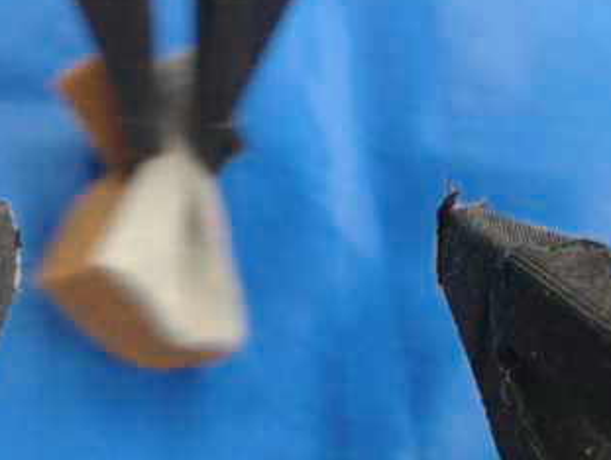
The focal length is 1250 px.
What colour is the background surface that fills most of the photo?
Bright blue
Judging by depth only, is pixel (20,217) nearer to the viewer than pixel (511,258)?
no
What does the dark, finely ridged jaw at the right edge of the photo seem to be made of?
Plastic, possibly 3D printed
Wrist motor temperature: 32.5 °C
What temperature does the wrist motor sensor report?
32.5 °C
Please compare pixel (507,262) and pixel (116,79) and say which is nearer to the camera.
pixel (507,262)
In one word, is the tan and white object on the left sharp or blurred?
Blurred
How far into the scene is the spot at (156,256), counting from the camera?
32.1 cm
